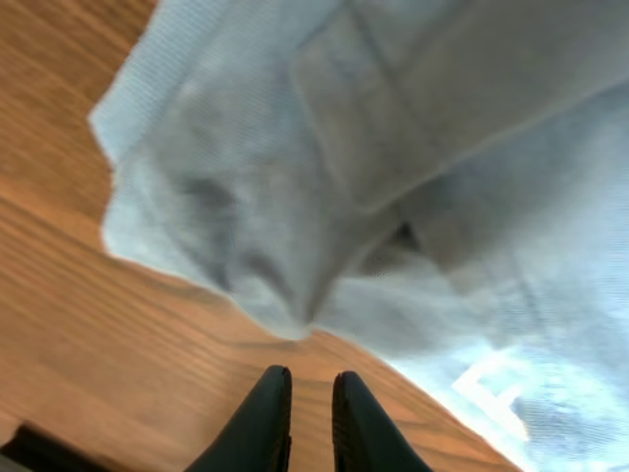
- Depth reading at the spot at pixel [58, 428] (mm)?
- About 255mm.
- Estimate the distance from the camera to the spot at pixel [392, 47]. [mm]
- About 92mm.
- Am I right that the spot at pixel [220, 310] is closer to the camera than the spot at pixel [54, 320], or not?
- Yes.
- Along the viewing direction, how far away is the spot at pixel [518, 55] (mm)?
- About 85mm.
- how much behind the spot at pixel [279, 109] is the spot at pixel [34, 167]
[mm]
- About 33mm.
